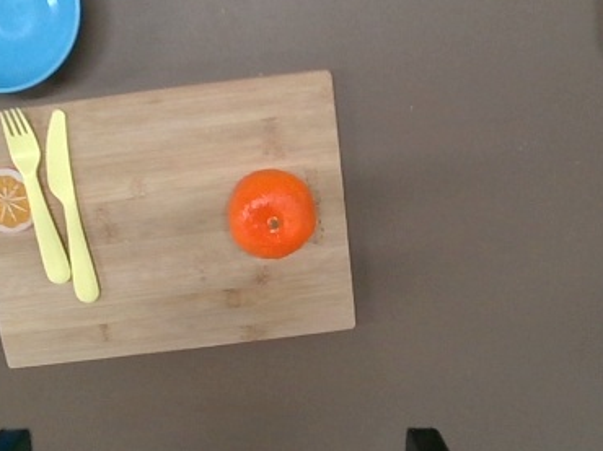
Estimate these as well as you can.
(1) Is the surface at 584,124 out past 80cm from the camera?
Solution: no
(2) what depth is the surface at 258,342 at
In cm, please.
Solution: Estimated at 60.1cm.
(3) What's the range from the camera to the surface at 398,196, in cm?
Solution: Approximately 57.7cm.
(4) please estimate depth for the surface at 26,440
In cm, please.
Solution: Looks like 15.2cm.
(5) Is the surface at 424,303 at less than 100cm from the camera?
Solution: yes
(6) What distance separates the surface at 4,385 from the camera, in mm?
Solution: Around 591mm.
